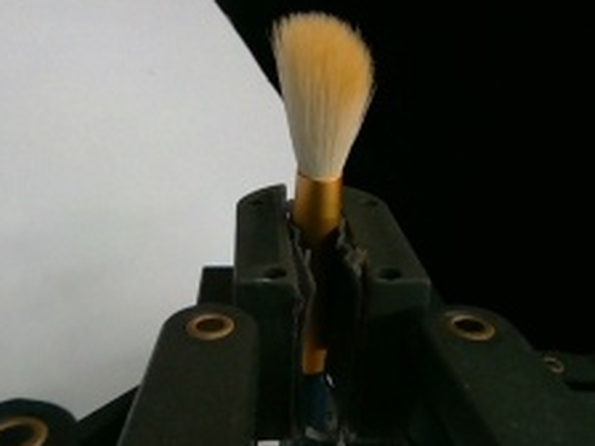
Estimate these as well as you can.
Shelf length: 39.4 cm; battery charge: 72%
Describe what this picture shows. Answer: A dark robot gripper holds a soft, pale-bristled brush upright in front of a background that is light on the left and black on the right.
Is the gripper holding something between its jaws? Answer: Yes, it is.
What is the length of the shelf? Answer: 39.4 cm
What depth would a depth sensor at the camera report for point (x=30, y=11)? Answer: roughly 32.5 cm
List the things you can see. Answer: A brush with pale bristles, a dark gripper, and a white and black background.
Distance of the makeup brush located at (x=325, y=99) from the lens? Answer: roughly 8.8 cm
